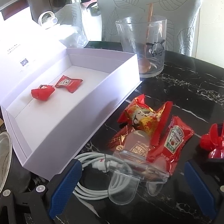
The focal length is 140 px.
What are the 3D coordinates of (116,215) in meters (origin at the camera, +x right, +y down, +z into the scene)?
(0.001, 0.109, 0.115)

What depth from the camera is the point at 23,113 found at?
0.275 metres

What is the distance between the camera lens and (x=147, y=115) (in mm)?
147

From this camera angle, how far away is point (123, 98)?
0.720 feet

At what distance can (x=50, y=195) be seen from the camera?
0.214 feet

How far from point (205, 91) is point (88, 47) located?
404 millimetres

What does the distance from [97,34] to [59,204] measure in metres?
2.408

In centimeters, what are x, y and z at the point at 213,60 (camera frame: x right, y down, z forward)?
(115.1, -63.4, 120.0)

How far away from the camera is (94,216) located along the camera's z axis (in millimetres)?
118

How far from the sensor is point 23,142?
194 mm

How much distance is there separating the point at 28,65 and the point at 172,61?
0.345 m

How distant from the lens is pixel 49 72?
31.8 centimetres

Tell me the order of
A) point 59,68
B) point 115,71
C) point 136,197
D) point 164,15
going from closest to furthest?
point 136,197, point 115,71, point 59,68, point 164,15

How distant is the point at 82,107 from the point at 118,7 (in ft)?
1.767

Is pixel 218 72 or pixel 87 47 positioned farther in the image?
pixel 87 47

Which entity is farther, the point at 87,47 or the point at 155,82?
the point at 87,47

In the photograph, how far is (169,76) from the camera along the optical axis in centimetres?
23.8

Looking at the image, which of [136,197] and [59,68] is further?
[59,68]

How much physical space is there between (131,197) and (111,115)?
12.1cm

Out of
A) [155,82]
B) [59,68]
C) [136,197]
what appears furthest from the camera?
[59,68]

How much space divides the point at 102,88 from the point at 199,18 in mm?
1541

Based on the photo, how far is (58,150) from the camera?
15.0cm

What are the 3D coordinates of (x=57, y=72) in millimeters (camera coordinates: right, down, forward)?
(-147, -105, 336)
